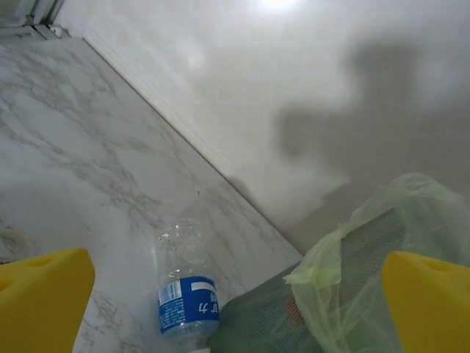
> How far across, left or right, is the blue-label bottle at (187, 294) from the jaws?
Left by 5.1 cm
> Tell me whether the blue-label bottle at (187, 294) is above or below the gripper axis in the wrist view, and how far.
Down by 17.8 cm
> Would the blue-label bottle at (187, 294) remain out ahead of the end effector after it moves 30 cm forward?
No
